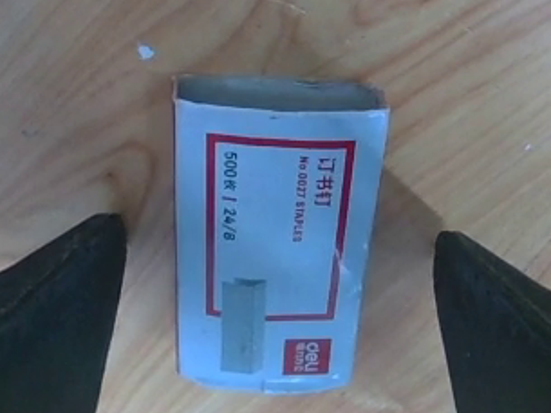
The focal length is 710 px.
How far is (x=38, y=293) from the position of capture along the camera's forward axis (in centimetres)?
10.1

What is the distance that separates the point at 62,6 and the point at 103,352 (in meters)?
0.065

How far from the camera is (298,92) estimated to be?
0.425ft

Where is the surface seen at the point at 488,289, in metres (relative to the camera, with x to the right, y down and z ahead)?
(0.032, 0.012, 0.108)

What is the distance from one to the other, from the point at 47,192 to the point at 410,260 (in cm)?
7.9

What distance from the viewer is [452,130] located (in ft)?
0.459

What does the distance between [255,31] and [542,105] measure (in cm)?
5.8

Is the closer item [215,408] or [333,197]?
[333,197]

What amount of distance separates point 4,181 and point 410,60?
0.086 metres

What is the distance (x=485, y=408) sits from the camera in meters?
0.110

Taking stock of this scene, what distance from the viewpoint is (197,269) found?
0.467ft

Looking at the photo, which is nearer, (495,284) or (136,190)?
(495,284)

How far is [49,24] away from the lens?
0.128 metres

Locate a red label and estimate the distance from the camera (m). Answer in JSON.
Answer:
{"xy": [308, 356], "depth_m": 0.155}

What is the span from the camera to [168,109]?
13.8 centimetres

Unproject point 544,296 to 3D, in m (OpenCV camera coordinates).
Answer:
(0.039, 0.013, 0.103)

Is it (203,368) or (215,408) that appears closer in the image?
(203,368)

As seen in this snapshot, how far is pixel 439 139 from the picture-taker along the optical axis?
0.141 m
